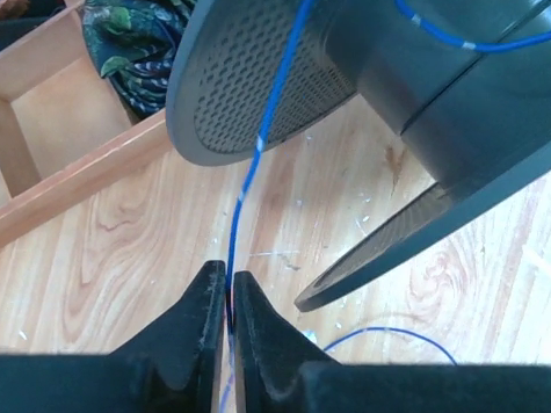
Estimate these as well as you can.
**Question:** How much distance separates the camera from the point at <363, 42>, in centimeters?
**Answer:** 14.1cm

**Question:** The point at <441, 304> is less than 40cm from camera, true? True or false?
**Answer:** True

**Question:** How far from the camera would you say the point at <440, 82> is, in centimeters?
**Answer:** 13.1cm

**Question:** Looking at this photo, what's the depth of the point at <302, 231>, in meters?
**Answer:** 0.306m

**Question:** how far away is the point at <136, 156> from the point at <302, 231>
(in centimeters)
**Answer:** 11.0cm

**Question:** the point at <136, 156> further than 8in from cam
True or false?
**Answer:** True

